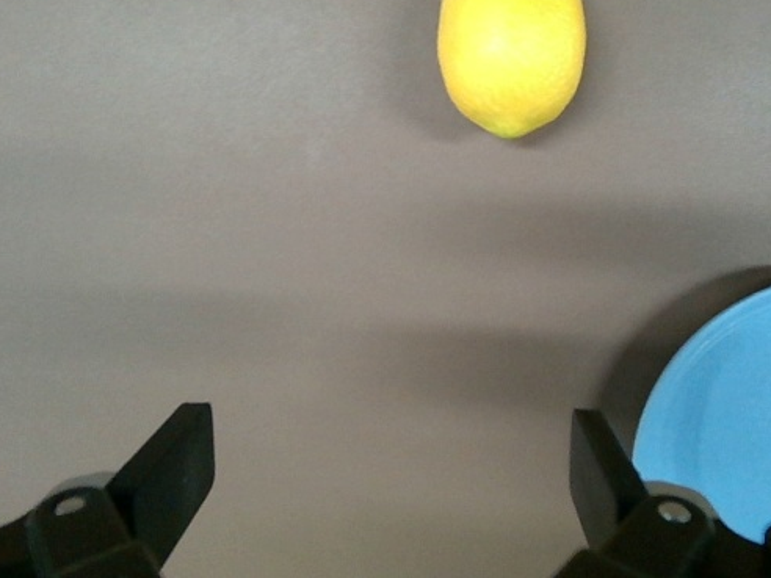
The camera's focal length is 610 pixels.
<question>Estimate how far the lemon @ (511, 30) sits to the left or right of the gripper tips. Use centimetres. Round it.</question>
<answer>Right: 4 cm.</answer>
<question>Tell me how far into the scene the lemon @ (511, 30) sits, measured from the camera. Use centimetres. Round it.</question>
<answer>About 23 cm.</answer>
<question>Looking through the wrist camera, do I go up or down to face the lemon @ (511, 30) head-on?</question>
<answer>Up.</answer>
